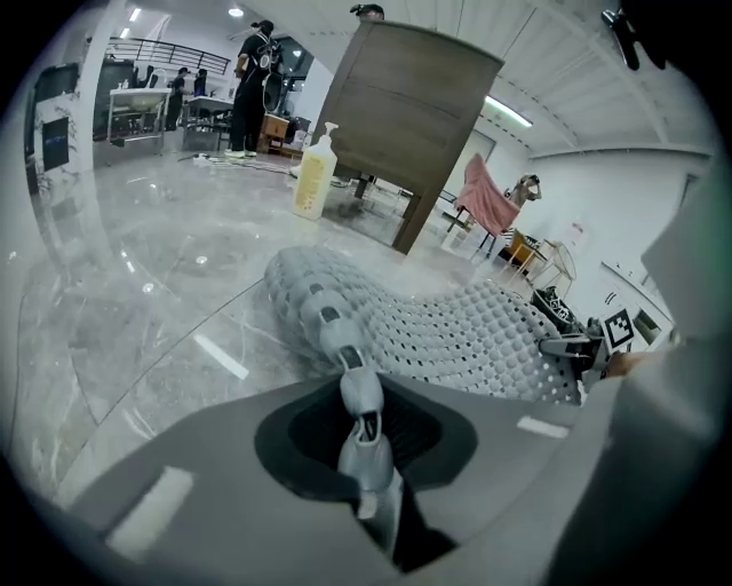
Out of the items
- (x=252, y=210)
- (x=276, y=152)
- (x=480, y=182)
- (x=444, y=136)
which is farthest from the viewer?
(x=276, y=152)

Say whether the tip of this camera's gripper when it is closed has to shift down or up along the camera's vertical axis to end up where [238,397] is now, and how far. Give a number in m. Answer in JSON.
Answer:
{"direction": "down", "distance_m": 0.056}

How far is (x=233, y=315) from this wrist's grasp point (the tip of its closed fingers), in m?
0.206

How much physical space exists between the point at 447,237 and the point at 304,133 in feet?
16.011

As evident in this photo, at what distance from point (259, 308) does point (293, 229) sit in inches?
11.92

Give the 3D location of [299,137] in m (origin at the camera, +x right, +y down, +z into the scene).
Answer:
(-1.718, -4.128, 3.623)

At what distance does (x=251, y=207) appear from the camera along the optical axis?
1.554 ft

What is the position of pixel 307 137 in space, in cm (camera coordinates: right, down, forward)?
(-147.1, -404.4, 358.9)

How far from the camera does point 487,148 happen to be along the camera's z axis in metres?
3.275

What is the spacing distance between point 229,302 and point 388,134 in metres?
0.589

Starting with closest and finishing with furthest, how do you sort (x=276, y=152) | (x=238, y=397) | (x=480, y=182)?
(x=238, y=397) → (x=480, y=182) → (x=276, y=152)

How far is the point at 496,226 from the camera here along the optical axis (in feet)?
4.808

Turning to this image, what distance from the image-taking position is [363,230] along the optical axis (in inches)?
25.28

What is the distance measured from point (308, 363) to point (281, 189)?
2.894 ft

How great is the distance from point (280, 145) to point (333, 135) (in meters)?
4.048

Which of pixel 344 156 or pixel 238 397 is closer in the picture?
pixel 238 397

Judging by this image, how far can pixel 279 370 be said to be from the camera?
177 millimetres

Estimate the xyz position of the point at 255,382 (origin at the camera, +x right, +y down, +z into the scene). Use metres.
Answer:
(-0.115, 0.100, 0.156)

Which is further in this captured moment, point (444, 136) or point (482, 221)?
point (482, 221)

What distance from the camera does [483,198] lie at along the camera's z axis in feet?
4.616

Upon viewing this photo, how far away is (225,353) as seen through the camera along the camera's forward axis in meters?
0.164

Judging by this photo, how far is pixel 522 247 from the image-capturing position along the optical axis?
7.764ft

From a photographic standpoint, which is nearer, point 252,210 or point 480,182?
point 252,210

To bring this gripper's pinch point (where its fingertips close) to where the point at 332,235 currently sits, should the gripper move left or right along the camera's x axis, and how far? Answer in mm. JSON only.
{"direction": "left", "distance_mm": 101}

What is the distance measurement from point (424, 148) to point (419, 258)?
376mm

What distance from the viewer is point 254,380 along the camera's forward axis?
0.157 m

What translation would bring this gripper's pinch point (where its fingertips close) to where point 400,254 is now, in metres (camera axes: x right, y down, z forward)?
(0.126, -0.178, 0.481)
